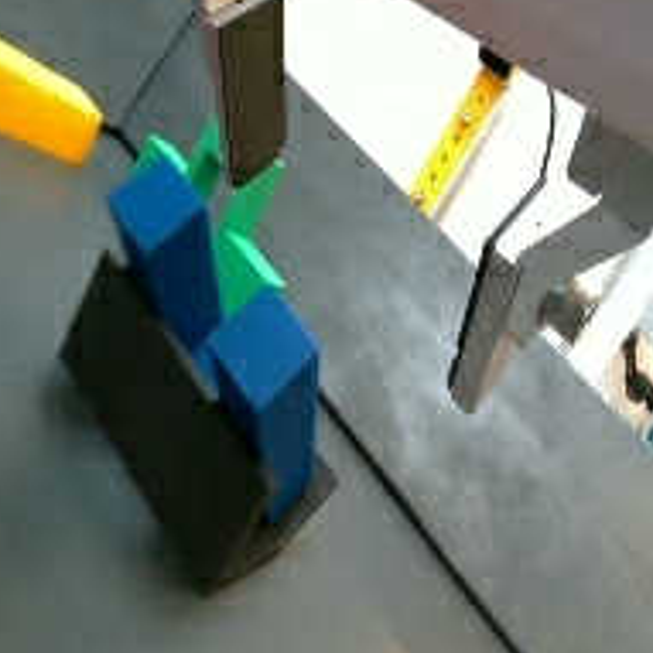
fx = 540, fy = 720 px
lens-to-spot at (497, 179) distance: 611 mm
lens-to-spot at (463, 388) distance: 121 mm
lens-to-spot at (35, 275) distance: 291 mm
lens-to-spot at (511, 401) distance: 469 mm
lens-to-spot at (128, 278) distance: 241 mm
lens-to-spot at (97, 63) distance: 534 mm
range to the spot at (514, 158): 604 mm
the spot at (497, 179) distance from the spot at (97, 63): 432 mm
